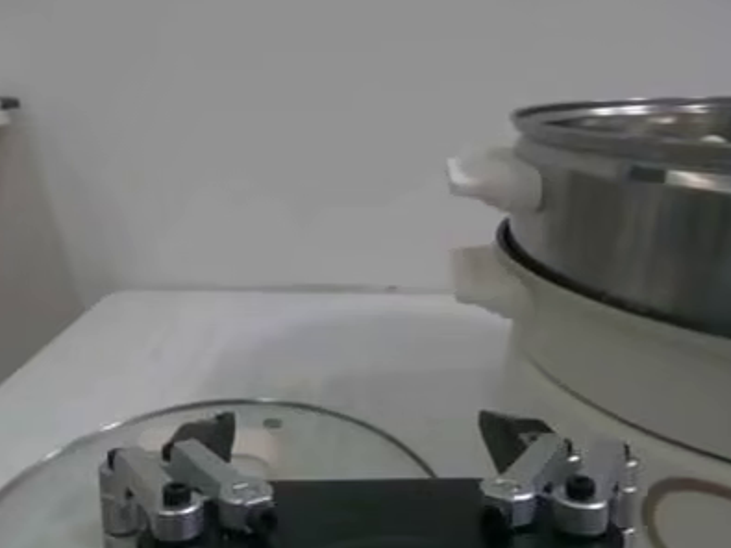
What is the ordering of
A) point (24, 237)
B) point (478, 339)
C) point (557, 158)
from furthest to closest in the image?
1. point (24, 237)
2. point (478, 339)
3. point (557, 158)

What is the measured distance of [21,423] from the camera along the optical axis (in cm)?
44.0

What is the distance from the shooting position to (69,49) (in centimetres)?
62.1

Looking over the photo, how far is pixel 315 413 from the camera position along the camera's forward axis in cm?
44.2

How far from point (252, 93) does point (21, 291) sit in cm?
37.4

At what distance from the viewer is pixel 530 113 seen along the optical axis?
0.40 metres

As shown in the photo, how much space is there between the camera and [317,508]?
0.523 ft

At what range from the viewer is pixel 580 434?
307 millimetres

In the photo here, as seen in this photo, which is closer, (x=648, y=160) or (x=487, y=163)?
(x=648, y=160)

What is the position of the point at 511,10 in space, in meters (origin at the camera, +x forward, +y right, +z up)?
(0.594, 0.139, 0.253)

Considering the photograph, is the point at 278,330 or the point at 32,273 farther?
the point at 32,273

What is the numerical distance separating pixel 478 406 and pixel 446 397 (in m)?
0.03

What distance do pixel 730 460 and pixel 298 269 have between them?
1.613ft

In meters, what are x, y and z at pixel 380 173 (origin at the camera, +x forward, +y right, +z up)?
(0.650, 0.015, 0.107)

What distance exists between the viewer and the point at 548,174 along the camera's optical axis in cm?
30.2

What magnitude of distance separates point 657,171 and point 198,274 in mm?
546

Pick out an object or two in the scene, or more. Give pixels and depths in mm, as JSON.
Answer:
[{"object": "lid", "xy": [10, 528], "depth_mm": 334}]

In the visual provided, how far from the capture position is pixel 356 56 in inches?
24.17
